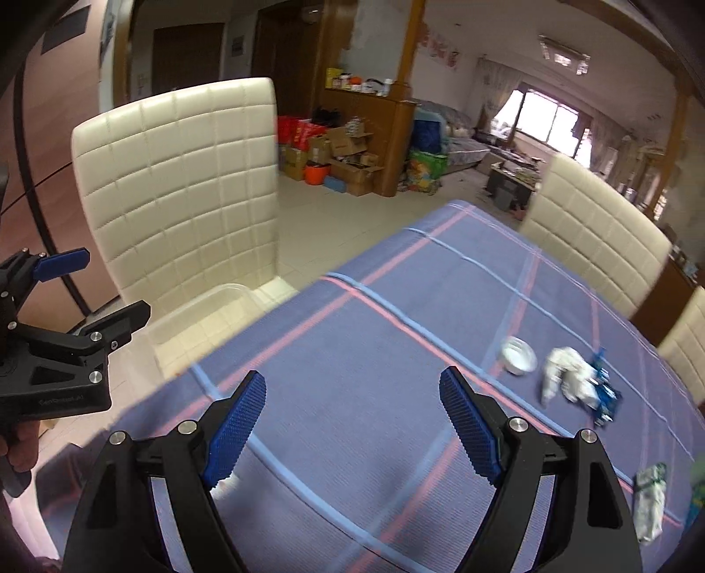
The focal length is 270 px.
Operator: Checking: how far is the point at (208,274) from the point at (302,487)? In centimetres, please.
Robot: Around 50.4 cm, point to point.
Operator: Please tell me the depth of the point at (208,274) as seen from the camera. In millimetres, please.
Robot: Estimated at 524 mm.
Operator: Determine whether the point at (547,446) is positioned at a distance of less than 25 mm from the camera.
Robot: Nope
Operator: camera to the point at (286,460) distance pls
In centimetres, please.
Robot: 15.3 cm, roughly.
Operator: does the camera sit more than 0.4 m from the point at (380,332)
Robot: Nope
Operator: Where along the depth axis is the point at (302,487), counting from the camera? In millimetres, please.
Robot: That's 142 mm.
